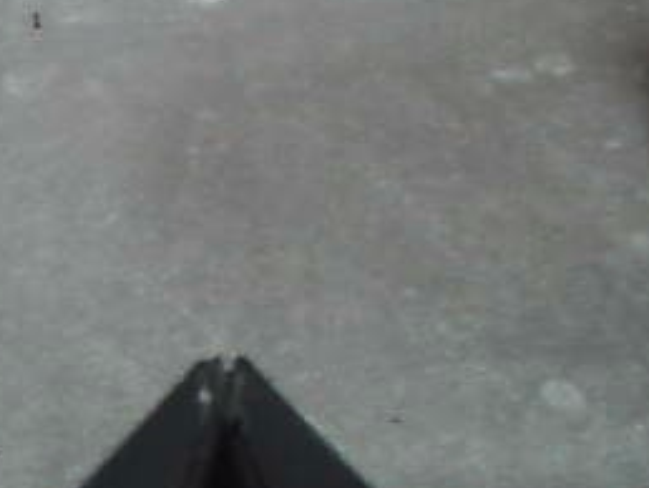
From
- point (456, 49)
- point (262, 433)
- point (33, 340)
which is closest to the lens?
point (262, 433)

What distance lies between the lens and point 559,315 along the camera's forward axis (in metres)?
0.324

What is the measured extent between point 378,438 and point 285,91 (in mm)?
175

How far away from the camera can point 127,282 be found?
331mm

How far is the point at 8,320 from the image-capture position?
31.7cm

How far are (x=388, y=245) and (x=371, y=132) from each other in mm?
66

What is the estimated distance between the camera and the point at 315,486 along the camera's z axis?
3.91 inches

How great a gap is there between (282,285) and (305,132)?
8.6 centimetres

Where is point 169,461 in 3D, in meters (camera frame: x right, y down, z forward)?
(-0.014, 0.019, 0.103)

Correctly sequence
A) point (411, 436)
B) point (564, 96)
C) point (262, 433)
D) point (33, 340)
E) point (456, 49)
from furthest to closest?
point (456, 49), point (564, 96), point (33, 340), point (411, 436), point (262, 433)

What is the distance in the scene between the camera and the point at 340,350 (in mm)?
311

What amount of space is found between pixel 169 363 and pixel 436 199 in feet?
0.360

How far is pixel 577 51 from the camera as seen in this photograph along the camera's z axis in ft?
1.472

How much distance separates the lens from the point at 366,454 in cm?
28.2

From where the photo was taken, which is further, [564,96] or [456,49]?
[456,49]

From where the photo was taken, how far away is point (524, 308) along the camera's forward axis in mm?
327

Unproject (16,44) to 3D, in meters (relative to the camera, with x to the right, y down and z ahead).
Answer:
(-0.126, -0.082, 0.454)

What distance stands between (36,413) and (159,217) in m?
0.089

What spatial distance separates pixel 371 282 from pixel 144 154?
10.1 cm

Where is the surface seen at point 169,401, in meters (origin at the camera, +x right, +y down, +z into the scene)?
(-0.016, 0.016, 0.118)

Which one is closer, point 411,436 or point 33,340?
point 411,436

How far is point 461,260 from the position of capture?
13.51 inches
